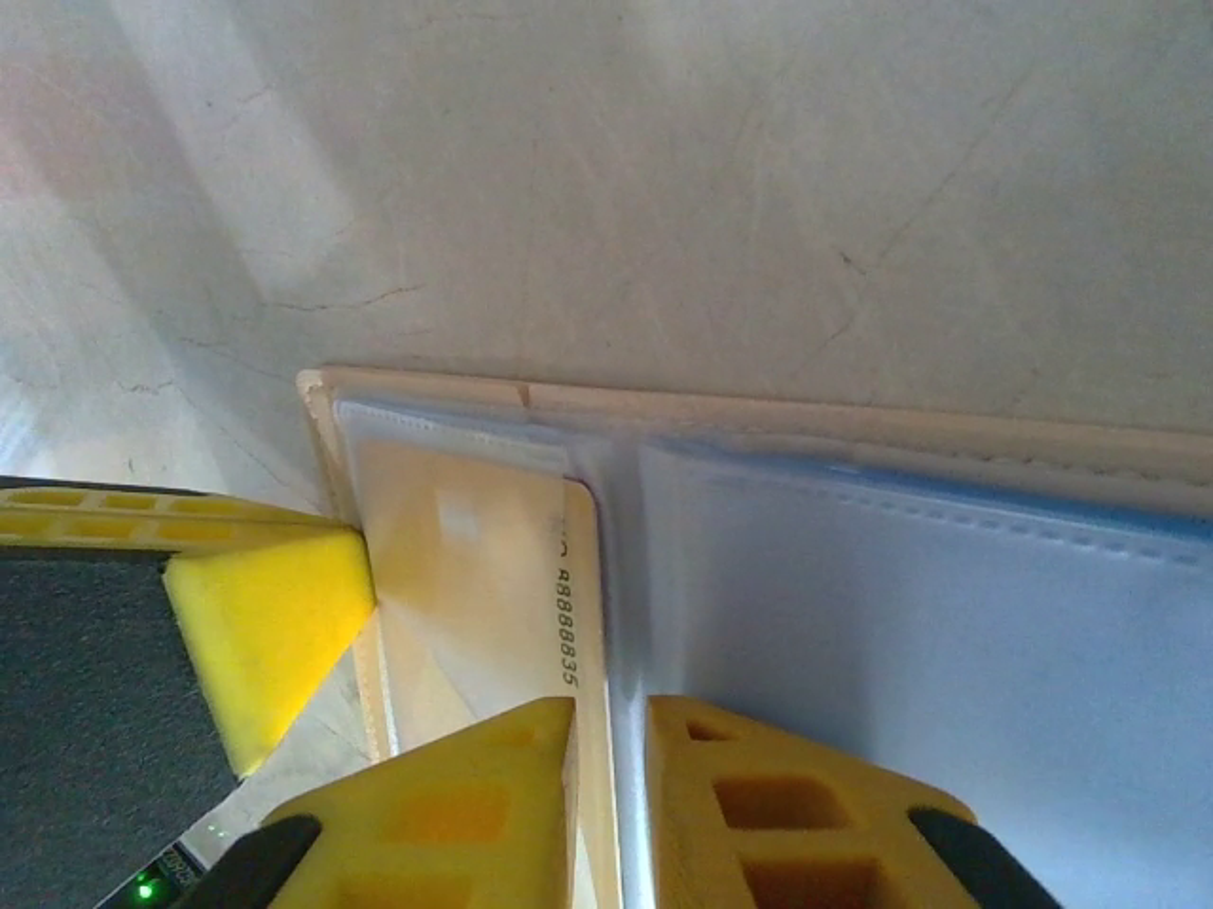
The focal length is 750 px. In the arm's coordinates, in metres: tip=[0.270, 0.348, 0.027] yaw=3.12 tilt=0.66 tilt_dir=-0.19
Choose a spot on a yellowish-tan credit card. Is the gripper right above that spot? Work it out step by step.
Yellowish-tan credit card: at (497, 567)
Spot straight below the gripper: (659, 691)
Error right in the picture ≈ -0.029 m
Error up in the picture ≈ 0.009 m
Picture right, in the arm's axes = (cos(yaw), sin(yaw)) = (cos(3.12), sin(3.12)) = (-1.000, 0.022)
Picture up, in the arm's axes = (-sin(yaw), cos(yaw)) = (-0.022, -1.000)
Move = error right × picture right + error up × picture up = -0.029 × (-1.000, 0.022) + 0.009 × (-0.022, -1.000) = (0.029, -0.010) m
Target = tip + move = (0.270, 0.348) + (0.029, -0.010) = (0.299, 0.338) m
Distance to move = √(0.029² + (-0.010)²) = 0.031 m
Lined up (within 0.02 m)? 0.031 ≥ 0.02, so no
